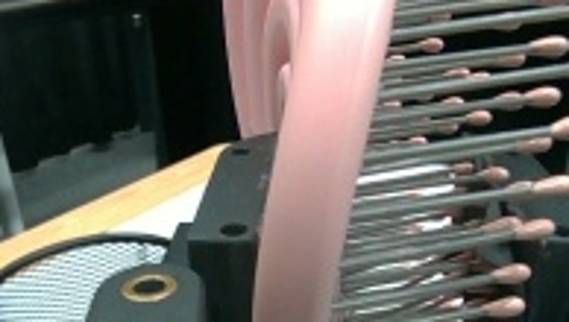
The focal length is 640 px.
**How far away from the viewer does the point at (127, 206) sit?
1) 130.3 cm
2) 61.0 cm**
2

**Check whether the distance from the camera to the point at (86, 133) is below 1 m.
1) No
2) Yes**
1

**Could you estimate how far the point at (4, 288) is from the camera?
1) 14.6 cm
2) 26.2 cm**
2

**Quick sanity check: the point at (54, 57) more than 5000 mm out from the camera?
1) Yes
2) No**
2

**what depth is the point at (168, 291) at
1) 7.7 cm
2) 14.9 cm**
1

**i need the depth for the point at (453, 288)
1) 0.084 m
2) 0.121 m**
1

